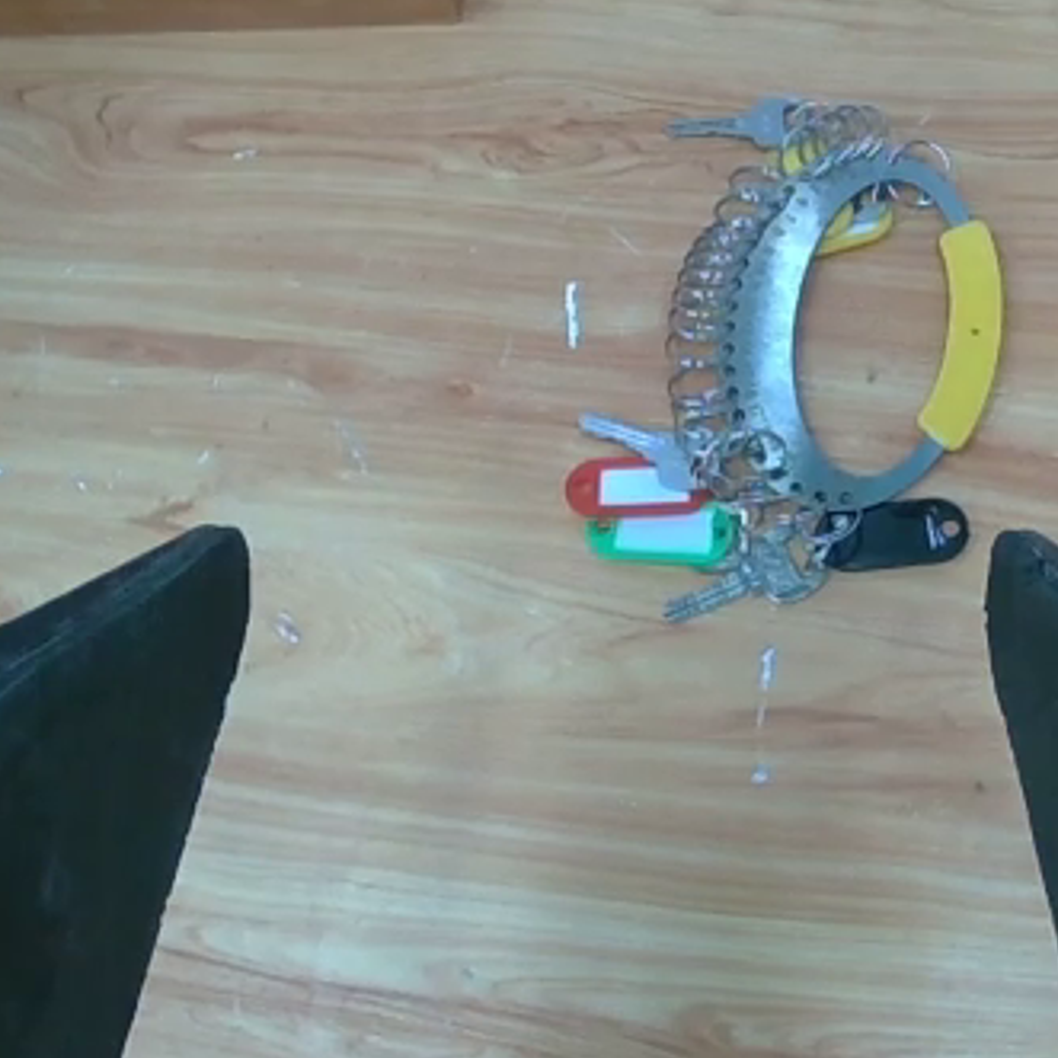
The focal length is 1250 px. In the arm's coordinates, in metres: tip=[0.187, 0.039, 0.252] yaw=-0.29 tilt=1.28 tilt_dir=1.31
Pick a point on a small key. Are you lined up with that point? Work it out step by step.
Small key: at (762, 119)
Spot straight below the gripper: (736, 788)
Error right in the picture ≈ 0.016 m
Error up in the picture ≈ 0.240 m
Picture right, in the arm's axes = (cos(yaw), sin(yaw)) = (cos(-0.29), sin(-0.29)) = (0.958, -0.286)
Picture up, in the arm's axes = (-sin(yaw), cos(yaw)) = (0.286, 0.958)
Move = error right × picture right + error up × picture up = 0.016 × (0.958, -0.286) + 0.240 × (0.286, 0.958) = (0.084, 0.225) m
New position = tip + move = (0.187, 0.039) + (0.084, 0.225) = (0.271, 0.264) m
Distance to move = √(0.084² + 0.225²) = 0.240 m
Lined up (within 0.02 m)? 0.240 ≥ 0.02, so no
